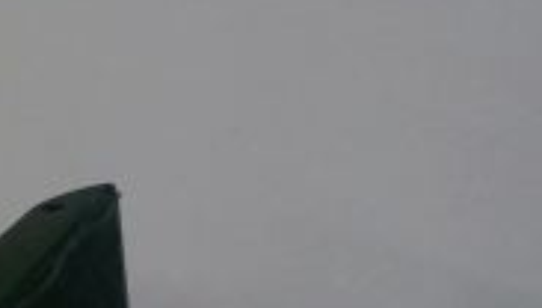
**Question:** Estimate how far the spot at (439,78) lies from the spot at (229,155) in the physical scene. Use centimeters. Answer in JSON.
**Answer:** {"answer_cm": 7.8}

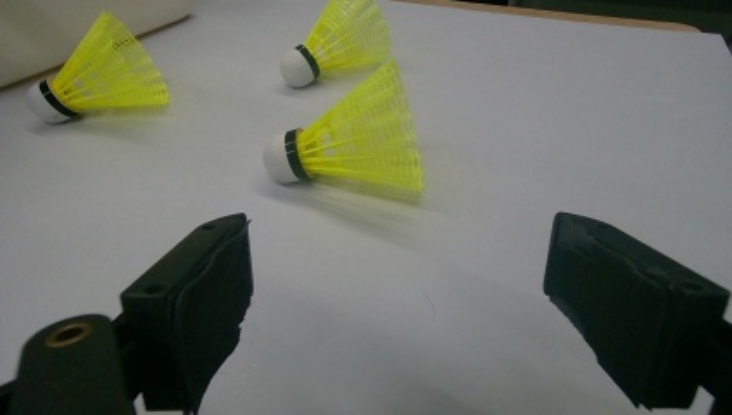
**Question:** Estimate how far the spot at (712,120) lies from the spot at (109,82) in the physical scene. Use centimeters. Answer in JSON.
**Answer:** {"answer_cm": 39.6}

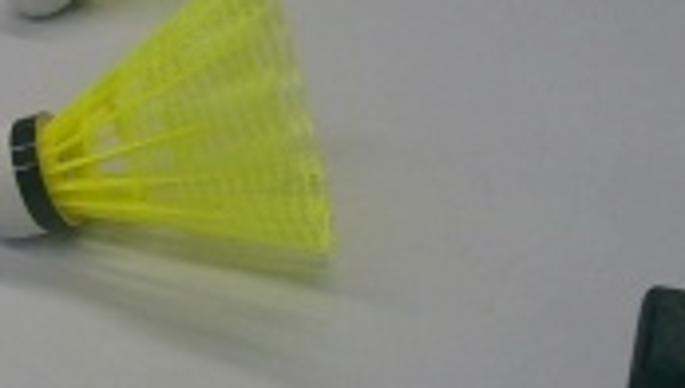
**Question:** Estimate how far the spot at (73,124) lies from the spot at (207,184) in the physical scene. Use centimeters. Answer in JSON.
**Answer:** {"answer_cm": 3.3}

